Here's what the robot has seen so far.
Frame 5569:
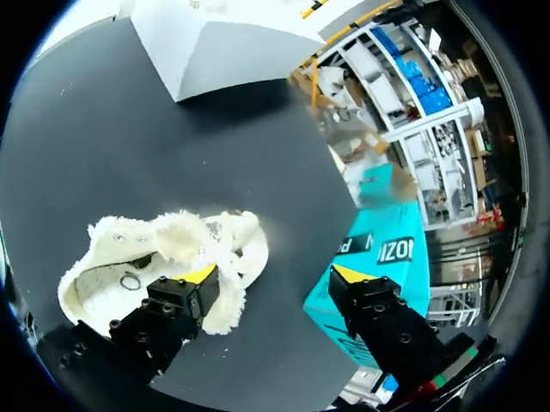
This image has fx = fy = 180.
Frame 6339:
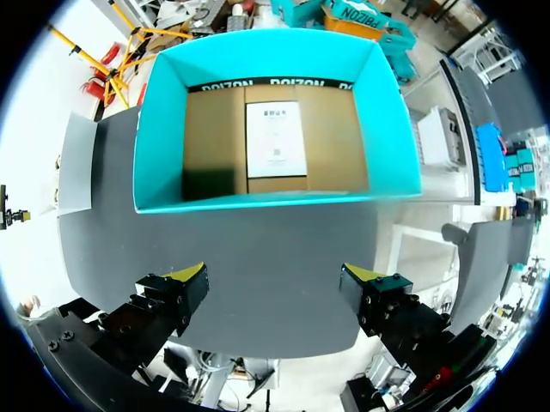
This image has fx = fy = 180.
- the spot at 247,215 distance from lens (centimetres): 35.0
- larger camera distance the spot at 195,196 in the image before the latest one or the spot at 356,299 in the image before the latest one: spot at 195,196 in the image before the latest one
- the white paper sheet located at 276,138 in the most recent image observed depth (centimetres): 34.5
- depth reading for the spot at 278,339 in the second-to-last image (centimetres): 23.5
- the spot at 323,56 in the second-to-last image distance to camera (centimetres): 156.1
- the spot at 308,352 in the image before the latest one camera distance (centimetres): 26.0
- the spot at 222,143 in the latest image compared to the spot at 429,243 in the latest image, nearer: spot at 222,143 in the latest image
